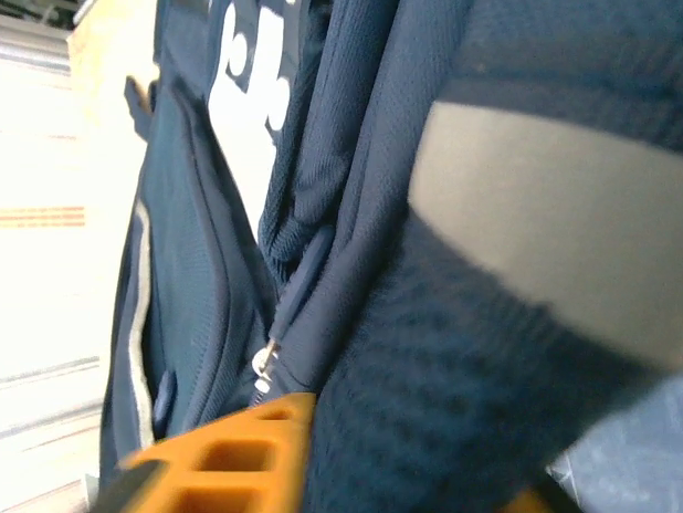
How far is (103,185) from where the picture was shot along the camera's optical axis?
539mm

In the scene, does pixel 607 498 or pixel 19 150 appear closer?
pixel 607 498

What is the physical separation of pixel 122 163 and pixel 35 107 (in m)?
0.239

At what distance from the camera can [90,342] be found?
25.87 inches

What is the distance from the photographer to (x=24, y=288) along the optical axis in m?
0.598

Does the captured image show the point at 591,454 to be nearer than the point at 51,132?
Yes

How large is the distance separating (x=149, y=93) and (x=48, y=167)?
317 millimetres

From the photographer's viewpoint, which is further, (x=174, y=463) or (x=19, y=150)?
(x=19, y=150)

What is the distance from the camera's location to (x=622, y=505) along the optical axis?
159 mm

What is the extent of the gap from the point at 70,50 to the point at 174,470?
701 millimetres

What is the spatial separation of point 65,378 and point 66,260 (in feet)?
0.575

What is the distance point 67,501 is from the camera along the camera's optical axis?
64.4 centimetres

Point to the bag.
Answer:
(449,411)

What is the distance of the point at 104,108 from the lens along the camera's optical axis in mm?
510

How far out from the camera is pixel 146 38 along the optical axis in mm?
411

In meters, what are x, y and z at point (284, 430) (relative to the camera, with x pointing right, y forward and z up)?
(-0.010, 0.073, -0.029)

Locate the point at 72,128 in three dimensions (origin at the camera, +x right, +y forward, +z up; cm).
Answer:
(-39.9, 63.3, 18.9)

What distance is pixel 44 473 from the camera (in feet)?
2.040
